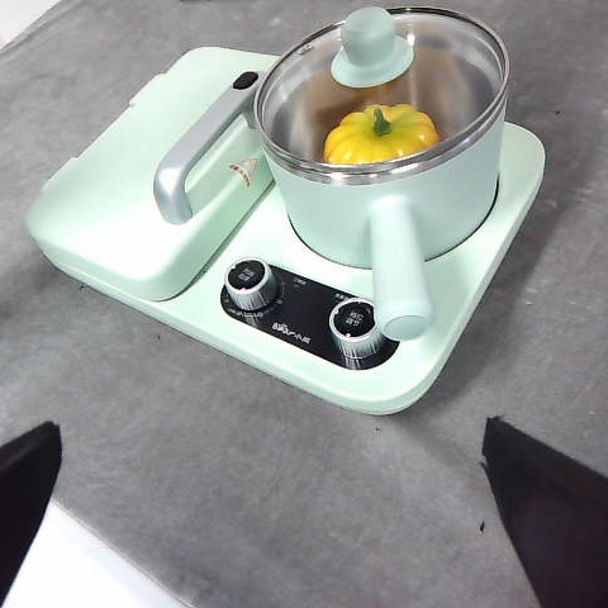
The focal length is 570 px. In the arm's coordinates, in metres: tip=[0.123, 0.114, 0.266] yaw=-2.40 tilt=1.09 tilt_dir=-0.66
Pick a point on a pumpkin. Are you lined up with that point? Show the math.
Pumpkin: at (381, 133)
Spot straight below the gripper: below the picture
Error right in the picture ≈ 0.036 m
Error up in the picture ≈ 0.278 m
Picture right, in the arm's axes = (cos(yaw), sin(yaw)) = (cos(-2.40), sin(-2.40)) = (-0.737, -0.675)
Picture up, in the arm's axes = (-sin(yaw), cos(yaw)) = (0.675, -0.737)
Move = error right · picture right + error up · picture up = 0.036 · (-0.737, -0.675) + 0.278 · (0.675, -0.737) = (0.161, -0.229) m
Target = tip + move = (0.123, 0.114) + (0.161, -0.229) = (0.284, -0.115) m
Length of the move = √(0.161² + (-0.229)²) = 0.280 m
Lined up (within 0.02 m)? 0.280 ≥ 0.02, so no
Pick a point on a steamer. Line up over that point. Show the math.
Steamer: at (400, 204)
Spot straight below the gripper: below the picture
Error right in the picture ≈ 0.039 m
Error up in the picture ≈ 0.202 m
Picture right, in the arm's axes = (cos(yaw), sin(yaw)) = (cos(-2.40), sin(-2.40)) = (-0.737, -0.675)
Picture up, in the arm's axes = (-sin(yaw), cos(yaw)) = (0.675, -0.737)
Move = error right · picture right + error up · picture up = 0.039 · (-0.737, -0.675) + 0.202 · (0.675, -0.737) = (0.108, -0.175) m
Target = tip + move = (0.123, 0.114) + (0.108, -0.175) = (0.231, -0.061) m
Length of the move = √(0.108² + (-0.175)²) = 0.206 m
Lined up before the move (within 0.02 m)? 0.206 ≥ 0.02, so no
